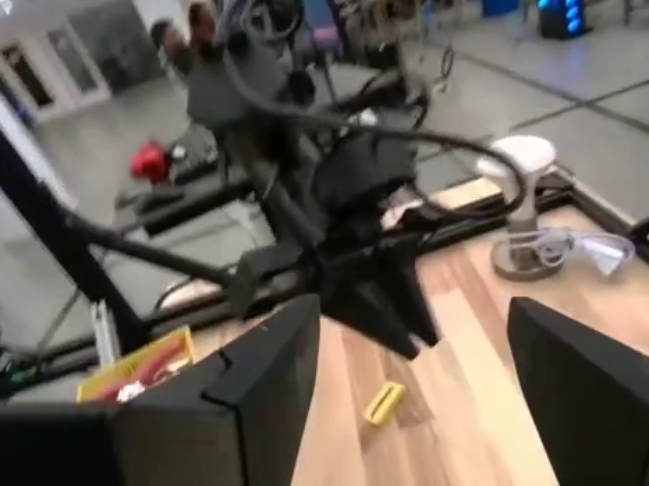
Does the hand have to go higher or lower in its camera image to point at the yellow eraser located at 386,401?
down
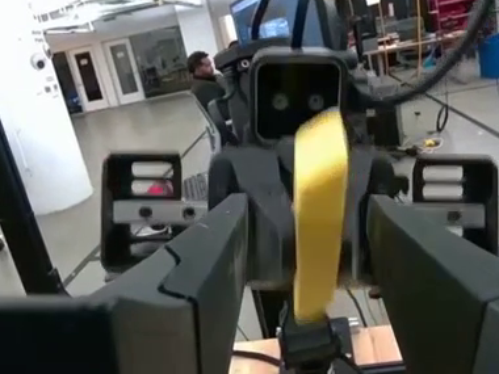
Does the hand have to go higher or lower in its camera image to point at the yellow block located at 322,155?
up
